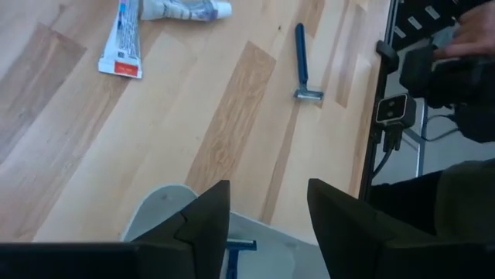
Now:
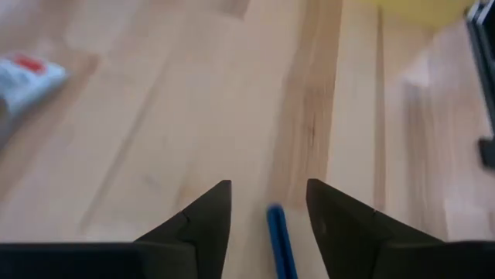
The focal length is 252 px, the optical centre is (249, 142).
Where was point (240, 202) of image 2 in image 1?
[284, 19]
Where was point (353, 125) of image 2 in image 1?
[332, 11]
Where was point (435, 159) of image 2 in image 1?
[360, 41]
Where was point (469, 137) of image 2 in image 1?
[374, 39]
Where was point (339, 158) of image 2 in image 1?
[323, 21]
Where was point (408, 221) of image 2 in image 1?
[343, 56]
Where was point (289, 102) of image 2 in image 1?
out of view
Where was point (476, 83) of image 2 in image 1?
[387, 20]
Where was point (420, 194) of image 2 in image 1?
[350, 50]
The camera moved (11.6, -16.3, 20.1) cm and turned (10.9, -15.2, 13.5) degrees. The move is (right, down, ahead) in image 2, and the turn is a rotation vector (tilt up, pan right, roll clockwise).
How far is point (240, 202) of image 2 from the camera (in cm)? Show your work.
Same point in image 1: (284, 19)
Lens distortion: small
With the camera's turn undone = (284, 19) rotated by (-10.9, 15.2, -13.5) degrees = (326, 56)
Parallax in y = 56 - 202 = -146 px
Pixels from centre = 56 - 142 = -86 px
Depth = (focal length × move down - pixels from centre × move ahead) / parallax = (252 × (-16.3) - (-86) × 20.1) / (-146) = (-4107.6 - (-1728.6)) / (-146) = -2379 / (-146) = 16.3 cm
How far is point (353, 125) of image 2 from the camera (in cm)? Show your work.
Same point in image 1: (332, 11)
Lens distortion: small
With the camera's turn undone = (332, 11) rotated by (-10.9, 15.2, -13.5) degrees = (373, 33)
Parallax in y = 33 - 125 = -92 px
Pixels from centre = 33 - 142 = -109 px
Depth = (focal length × move down - pixels from centre × move ahead) / parallax = (252 × (-16.3) - (-109) × 20.1) / (-92) = (-4107.6 - (-2190.9)) / (-92) = -1916.7 / (-92) = 20.8 cm
